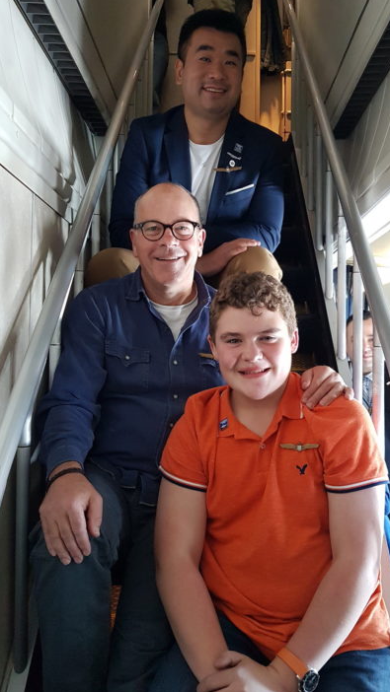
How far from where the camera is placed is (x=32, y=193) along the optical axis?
1.52m

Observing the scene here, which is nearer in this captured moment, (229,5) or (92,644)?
(92,644)

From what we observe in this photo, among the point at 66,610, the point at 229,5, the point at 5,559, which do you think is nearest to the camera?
the point at 66,610

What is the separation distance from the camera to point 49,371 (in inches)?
62.0

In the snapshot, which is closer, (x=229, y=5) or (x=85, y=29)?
(x=85, y=29)

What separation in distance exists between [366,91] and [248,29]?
230 cm

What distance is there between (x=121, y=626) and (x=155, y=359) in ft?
1.91

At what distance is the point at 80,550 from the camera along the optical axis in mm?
1114

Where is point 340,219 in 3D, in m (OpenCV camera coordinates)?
(0.49, -0.43, 2.07)

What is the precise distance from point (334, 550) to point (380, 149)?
4.64 ft

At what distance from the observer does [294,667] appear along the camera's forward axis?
98cm

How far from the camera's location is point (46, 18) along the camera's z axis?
1.64 metres

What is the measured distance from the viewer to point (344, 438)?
1115mm

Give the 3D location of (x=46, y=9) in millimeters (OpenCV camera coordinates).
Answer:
(-384, -874, 1587)

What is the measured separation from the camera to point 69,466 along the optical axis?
4.02ft

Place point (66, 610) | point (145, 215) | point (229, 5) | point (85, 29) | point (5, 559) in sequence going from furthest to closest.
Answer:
point (229, 5) > point (85, 29) > point (145, 215) > point (5, 559) > point (66, 610)

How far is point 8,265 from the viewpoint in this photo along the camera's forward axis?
1.33 m

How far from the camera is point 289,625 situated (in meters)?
1.07

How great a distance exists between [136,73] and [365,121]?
2.99ft

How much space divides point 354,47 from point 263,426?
157cm

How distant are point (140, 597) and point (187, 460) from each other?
0.29 metres

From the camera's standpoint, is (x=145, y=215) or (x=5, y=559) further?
(x=145, y=215)

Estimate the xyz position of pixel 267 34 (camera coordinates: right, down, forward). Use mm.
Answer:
(514, -2226, 4337)
